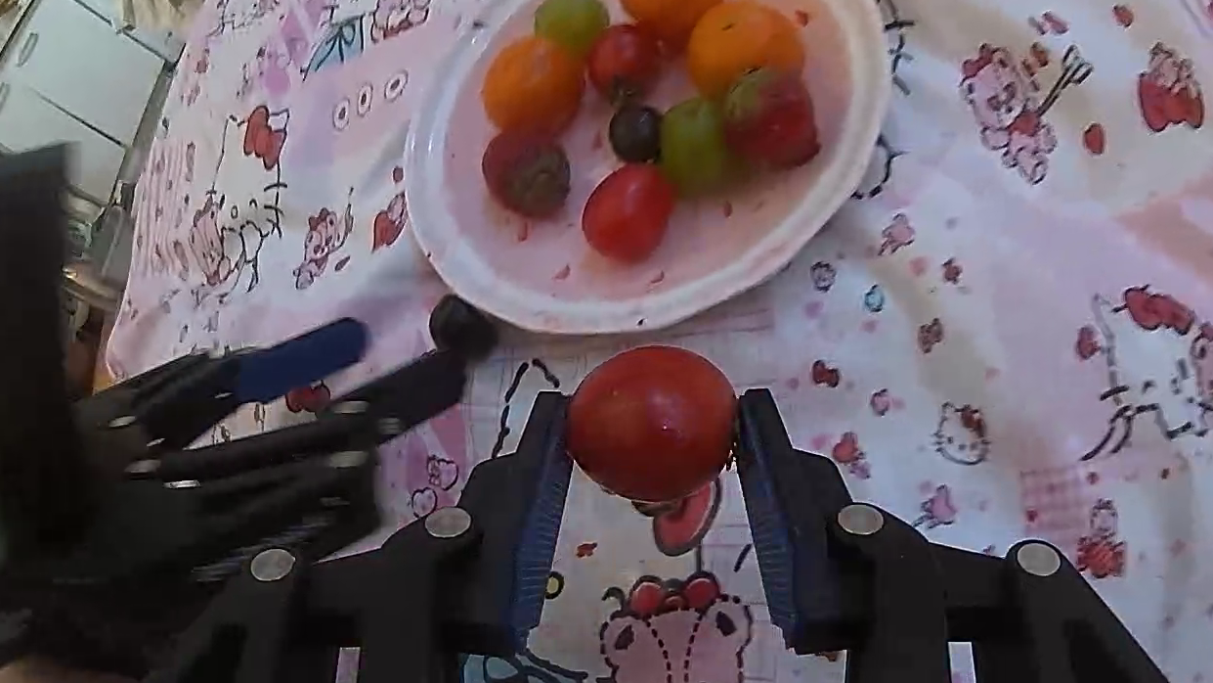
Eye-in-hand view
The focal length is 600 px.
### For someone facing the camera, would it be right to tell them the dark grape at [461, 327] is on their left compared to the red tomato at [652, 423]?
no

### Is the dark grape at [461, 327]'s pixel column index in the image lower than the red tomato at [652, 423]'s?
yes

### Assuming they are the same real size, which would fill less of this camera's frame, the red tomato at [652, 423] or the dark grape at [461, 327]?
the dark grape

